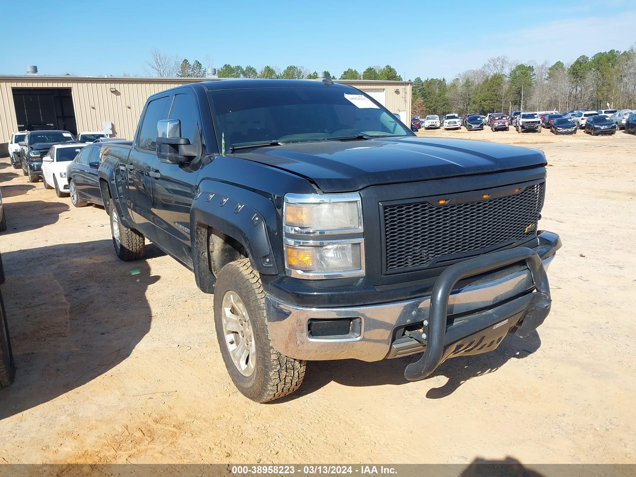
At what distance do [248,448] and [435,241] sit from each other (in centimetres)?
162

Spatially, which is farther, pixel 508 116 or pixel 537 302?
pixel 508 116

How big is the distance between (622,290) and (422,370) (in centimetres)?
368

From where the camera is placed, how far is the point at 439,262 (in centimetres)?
293

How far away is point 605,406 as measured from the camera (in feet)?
10.8

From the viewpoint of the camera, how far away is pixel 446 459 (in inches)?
113

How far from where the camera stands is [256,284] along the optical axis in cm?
309

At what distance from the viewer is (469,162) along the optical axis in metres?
3.04

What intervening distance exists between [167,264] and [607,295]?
17.3 ft

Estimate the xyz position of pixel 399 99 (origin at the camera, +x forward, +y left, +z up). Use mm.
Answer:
(42250, -6779, 11483)

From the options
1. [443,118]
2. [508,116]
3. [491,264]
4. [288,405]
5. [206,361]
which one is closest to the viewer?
[491,264]

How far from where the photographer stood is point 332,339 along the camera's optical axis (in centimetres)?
277

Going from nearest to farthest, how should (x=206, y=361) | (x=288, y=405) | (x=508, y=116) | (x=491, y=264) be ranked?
1. (x=491, y=264)
2. (x=288, y=405)
3. (x=206, y=361)
4. (x=508, y=116)

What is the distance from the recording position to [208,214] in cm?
345

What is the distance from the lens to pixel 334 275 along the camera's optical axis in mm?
2717

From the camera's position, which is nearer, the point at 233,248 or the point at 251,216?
the point at 251,216

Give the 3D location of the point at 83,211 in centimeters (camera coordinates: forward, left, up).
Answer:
(1223, 563, 65)

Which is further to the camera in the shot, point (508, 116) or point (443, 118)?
point (443, 118)

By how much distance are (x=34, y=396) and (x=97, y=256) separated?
13.9 feet

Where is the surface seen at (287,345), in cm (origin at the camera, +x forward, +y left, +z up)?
(279, 17, -59)

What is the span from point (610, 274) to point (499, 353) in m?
2.61

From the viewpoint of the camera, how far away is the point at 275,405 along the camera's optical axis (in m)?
3.43

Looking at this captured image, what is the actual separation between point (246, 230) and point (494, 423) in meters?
1.93
